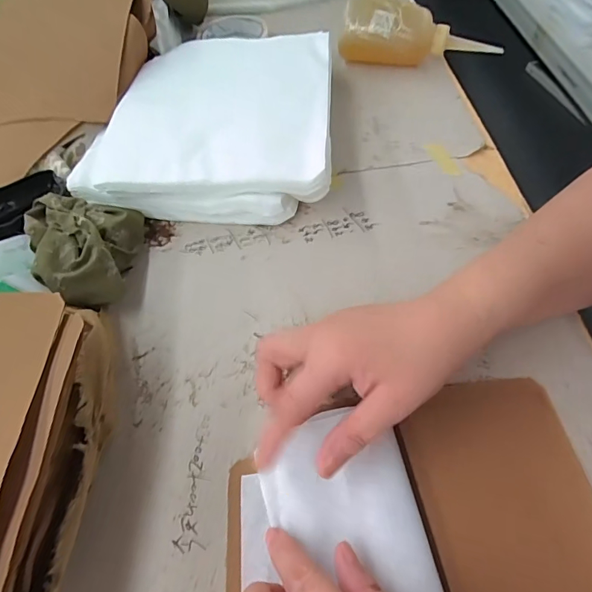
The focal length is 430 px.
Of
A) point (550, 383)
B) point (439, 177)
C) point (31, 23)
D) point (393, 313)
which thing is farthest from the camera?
point (31, 23)

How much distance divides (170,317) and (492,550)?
27.1 cm

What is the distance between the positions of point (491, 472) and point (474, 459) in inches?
0.45

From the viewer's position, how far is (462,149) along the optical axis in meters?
0.424

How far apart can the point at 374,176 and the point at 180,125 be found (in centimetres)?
19.3

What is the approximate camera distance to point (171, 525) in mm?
266

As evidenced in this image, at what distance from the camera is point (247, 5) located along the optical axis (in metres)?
0.606

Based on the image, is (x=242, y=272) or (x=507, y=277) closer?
(x=507, y=277)

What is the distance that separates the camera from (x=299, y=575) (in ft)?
0.708

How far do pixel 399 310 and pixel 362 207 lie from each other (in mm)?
161

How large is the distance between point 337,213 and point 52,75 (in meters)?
0.446

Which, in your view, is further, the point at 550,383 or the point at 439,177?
the point at 439,177

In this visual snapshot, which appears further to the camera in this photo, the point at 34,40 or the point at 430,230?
the point at 34,40

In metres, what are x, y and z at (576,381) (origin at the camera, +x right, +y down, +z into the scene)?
(0.192, 0.058, 0.296)

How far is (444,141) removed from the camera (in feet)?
1.419

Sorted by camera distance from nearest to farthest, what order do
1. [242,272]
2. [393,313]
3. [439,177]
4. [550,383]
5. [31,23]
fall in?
1. [393,313]
2. [550,383]
3. [242,272]
4. [439,177]
5. [31,23]

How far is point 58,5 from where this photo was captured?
1.697 ft

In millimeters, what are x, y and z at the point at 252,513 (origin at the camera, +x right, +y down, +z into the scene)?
(-27, 135, 264)

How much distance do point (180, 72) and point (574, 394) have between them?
46.3 centimetres

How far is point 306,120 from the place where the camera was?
0.399m

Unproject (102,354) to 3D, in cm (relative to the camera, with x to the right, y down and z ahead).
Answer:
(-13.9, 4.2, 30.6)

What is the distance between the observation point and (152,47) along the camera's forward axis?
51.0 cm

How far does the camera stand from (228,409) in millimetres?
305
